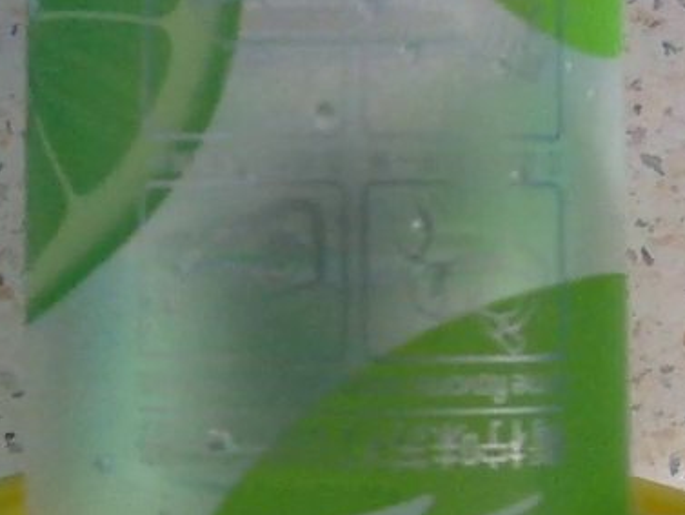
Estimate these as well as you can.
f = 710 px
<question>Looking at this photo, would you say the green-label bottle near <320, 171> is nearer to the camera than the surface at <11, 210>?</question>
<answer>Yep.</answer>
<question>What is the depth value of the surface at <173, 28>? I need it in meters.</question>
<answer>About 0.053 meters.</answer>
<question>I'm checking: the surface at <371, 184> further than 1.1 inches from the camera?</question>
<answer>Yep.</answer>
